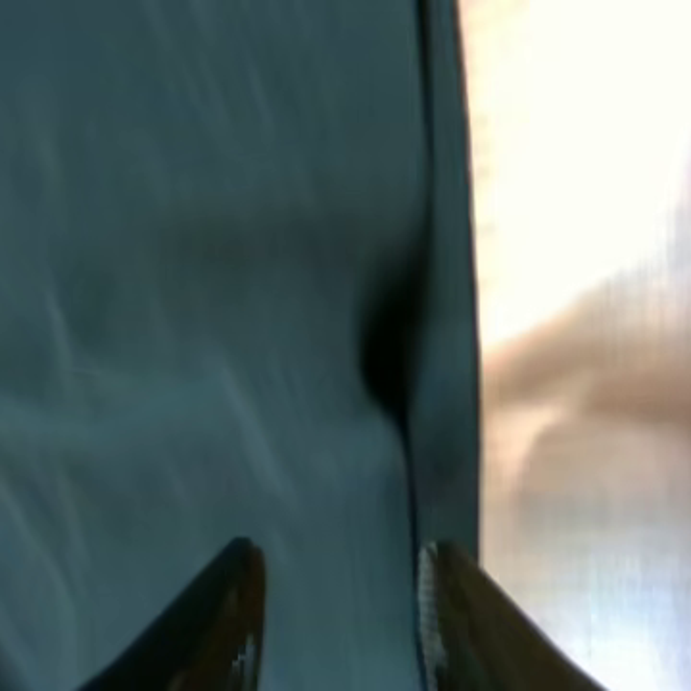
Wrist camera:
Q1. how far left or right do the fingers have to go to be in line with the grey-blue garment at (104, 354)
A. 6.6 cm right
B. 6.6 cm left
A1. B

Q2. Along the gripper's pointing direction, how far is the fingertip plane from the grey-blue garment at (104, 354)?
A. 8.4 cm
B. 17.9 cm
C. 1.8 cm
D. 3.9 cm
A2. A

